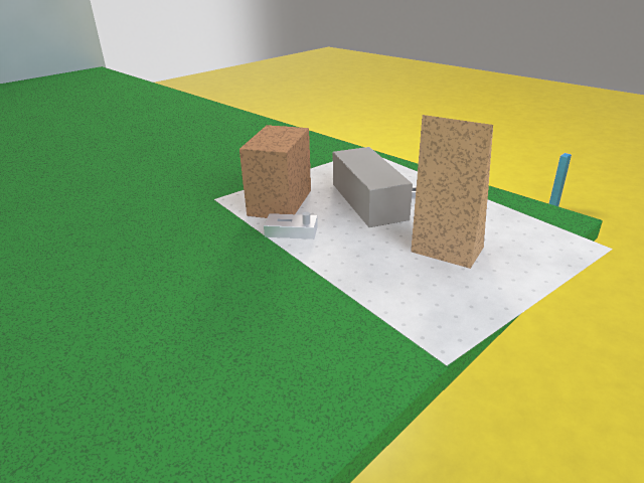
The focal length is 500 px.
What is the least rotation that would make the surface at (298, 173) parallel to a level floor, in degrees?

~90 deg

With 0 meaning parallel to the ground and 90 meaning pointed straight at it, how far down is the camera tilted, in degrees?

~31 deg

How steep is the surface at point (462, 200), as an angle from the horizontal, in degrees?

~90 deg

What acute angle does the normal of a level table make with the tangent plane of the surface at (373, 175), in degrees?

~90 deg

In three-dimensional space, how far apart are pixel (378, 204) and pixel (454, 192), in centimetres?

~12.3 cm

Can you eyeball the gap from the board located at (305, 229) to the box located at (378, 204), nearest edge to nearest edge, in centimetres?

~6.0 cm

